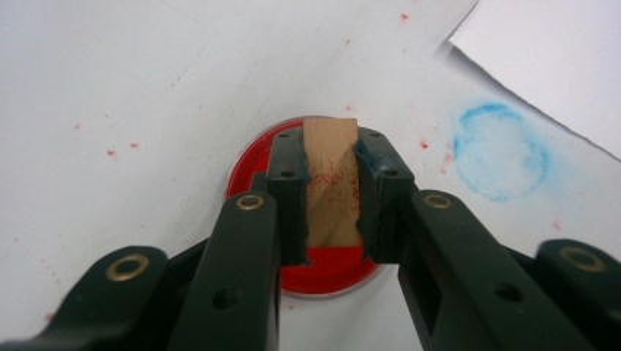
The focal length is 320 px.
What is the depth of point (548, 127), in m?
0.156
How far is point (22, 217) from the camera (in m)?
0.152
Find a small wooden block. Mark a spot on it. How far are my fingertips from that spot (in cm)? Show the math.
Where the fingertips would meet: pixel (324, 161), depth ≈ 10.8 cm
Small wooden block: pixel (330, 133), depth ≈ 10.2 cm
Ahead = object depth - fingertip depth = 10.2 - 10.8 = -0.6 cm
Right of the fingertips ≈ 0.2 cm
Down from the fingertips ≈ -0.9 cm
Distance = √(ahead² + right² + down²) = √((-0.6)² + 0.2² + (-0.9)²) = 1.1 cm
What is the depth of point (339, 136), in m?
0.102
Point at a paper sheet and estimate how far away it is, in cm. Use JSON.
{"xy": [544, 44], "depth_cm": 16.4}
